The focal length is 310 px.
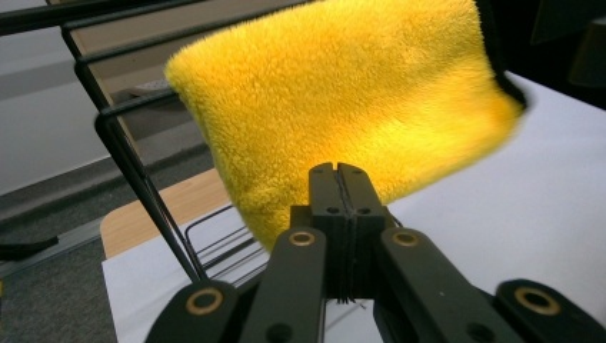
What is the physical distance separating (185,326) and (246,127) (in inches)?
3.54

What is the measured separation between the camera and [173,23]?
3.913ft

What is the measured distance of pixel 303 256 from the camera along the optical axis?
2.56 inches

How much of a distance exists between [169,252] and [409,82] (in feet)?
1.067

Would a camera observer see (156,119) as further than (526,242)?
Yes

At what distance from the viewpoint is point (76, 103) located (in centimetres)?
112.0

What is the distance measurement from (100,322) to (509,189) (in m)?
1.079

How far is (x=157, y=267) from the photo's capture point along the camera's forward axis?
0.346 m

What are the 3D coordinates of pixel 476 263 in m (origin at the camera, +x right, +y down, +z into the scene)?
(0.196, 0.104, 0.345)

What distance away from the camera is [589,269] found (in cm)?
33.7

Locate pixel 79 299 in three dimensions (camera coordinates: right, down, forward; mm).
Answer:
(-690, 399, 951)

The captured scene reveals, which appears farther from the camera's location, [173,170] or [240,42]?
[173,170]

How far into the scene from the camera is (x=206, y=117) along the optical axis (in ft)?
0.363

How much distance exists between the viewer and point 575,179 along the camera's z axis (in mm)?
437

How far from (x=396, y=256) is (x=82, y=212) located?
145.0 centimetres

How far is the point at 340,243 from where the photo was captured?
80mm

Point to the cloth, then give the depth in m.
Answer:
(343, 92), 0.145 m

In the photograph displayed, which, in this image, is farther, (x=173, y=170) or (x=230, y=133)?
(x=173, y=170)
